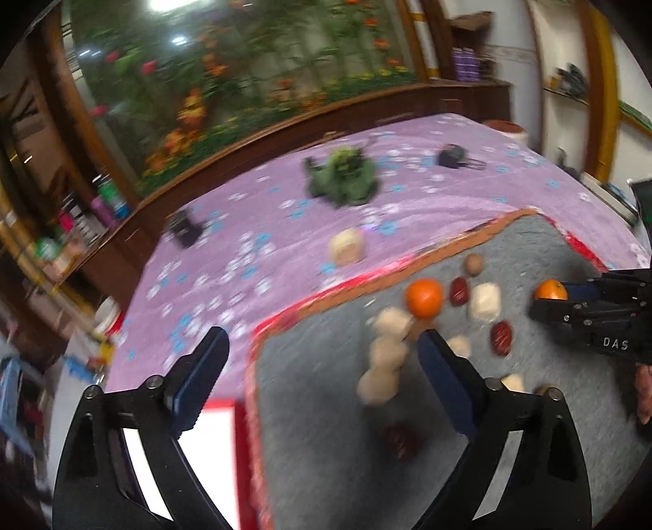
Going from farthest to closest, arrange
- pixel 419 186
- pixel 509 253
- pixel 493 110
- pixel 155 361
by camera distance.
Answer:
1. pixel 493 110
2. pixel 419 186
3. pixel 155 361
4. pixel 509 253

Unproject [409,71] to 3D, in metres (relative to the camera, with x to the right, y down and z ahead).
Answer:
(0.491, -1.097, 1.039)

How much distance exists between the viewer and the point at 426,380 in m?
0.172

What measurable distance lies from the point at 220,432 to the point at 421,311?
0.215 metres

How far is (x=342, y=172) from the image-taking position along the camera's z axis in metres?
0.370

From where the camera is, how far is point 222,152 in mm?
1101

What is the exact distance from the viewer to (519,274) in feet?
0.650

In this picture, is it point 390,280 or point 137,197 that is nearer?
point 390,280

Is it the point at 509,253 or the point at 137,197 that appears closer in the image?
the point at 509,253

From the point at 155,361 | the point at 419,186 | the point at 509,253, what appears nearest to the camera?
the point at 509,253

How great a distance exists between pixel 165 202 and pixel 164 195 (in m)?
0.040

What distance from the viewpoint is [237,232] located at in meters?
0.430

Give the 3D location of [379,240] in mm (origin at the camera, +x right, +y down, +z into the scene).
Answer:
(69, -31, 298)

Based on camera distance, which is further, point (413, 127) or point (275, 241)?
point (413, 127)

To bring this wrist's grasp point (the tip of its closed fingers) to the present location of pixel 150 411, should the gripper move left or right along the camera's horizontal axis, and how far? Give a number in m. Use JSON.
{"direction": "left", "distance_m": 0.050}

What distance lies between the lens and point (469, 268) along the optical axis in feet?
0.693

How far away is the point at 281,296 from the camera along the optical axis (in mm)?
286

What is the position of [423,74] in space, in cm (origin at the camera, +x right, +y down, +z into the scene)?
(57.0, -108.3, 102.6)

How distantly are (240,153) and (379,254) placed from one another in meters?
1.112

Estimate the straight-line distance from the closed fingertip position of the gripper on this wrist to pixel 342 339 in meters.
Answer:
0.095

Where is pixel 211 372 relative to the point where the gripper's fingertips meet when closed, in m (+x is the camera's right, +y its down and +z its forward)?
(-0.043, 0.006, -0.046)

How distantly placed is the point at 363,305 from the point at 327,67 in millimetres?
1336

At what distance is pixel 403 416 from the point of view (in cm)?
15.7

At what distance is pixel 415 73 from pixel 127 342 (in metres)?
1.666

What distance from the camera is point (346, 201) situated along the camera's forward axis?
1.227ft

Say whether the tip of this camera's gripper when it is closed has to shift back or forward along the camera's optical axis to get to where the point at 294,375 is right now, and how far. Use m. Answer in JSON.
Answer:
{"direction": "forward", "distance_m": 0.077}

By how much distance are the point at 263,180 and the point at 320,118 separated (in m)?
0.769
